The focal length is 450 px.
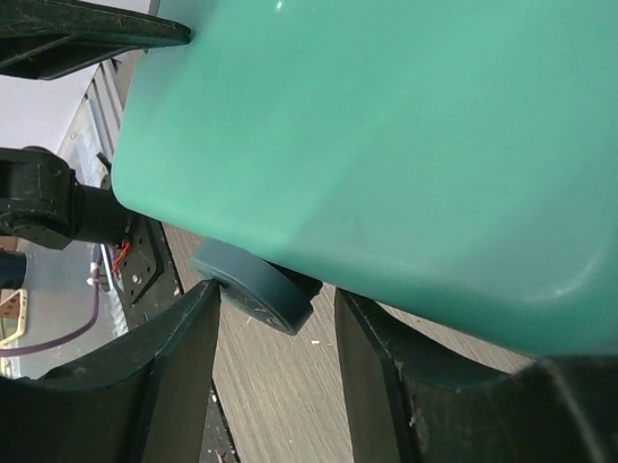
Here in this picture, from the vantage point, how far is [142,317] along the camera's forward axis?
1.502 ft

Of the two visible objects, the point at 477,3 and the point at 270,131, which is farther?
the point at 270,131

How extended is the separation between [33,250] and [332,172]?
80.6cm

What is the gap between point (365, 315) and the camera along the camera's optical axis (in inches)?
4.25

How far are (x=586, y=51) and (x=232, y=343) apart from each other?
1.082ft

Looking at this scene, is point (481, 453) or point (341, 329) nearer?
point (481, 453)

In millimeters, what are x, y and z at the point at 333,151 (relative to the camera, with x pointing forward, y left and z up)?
(111, -6, 20)

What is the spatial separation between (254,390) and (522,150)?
30.0 centimetres

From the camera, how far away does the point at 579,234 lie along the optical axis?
7.3cm

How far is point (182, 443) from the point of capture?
0.091 m

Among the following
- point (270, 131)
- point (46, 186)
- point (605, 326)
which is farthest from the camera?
point (46, 186)

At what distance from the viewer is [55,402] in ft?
0.144

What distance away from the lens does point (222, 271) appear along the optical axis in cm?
13.1

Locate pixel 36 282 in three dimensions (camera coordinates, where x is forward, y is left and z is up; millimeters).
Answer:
(716, 458, -87)

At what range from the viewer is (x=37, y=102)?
26.32 inches

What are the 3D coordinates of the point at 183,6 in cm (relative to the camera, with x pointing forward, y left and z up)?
(17.5, 5.0, 9.0)

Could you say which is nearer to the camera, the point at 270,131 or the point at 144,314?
the point at 270,131

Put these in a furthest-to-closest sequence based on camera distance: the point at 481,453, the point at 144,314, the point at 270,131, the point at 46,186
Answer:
the point at 144,314
the point at 46,186
the point at 270,131
the point at 481,453

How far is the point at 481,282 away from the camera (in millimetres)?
82

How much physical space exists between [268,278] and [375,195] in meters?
0.044

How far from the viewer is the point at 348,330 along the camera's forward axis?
0.382ft
